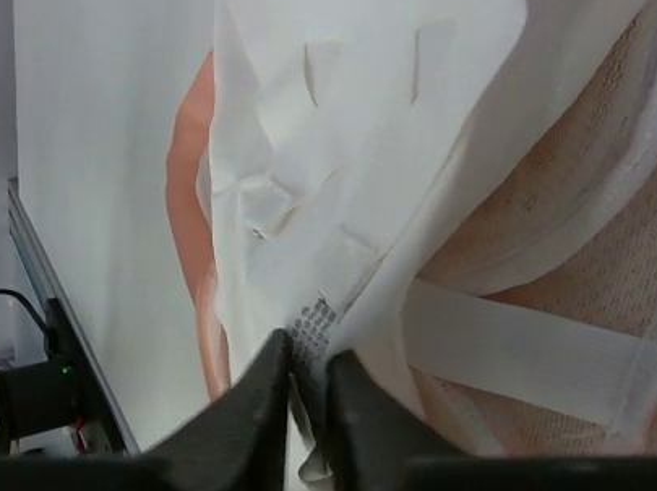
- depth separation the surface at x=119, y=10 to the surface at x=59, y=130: 15.6 cm
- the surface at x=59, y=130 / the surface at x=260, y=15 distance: 42.3 cm
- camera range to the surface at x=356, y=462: 7.7 cm
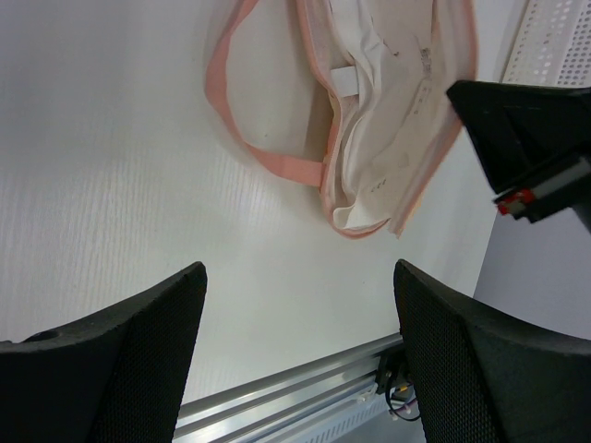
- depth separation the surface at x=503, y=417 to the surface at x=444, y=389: 2.6 cm
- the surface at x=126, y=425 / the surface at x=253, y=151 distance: 23.3 cm
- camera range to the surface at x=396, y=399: 58.6 cm
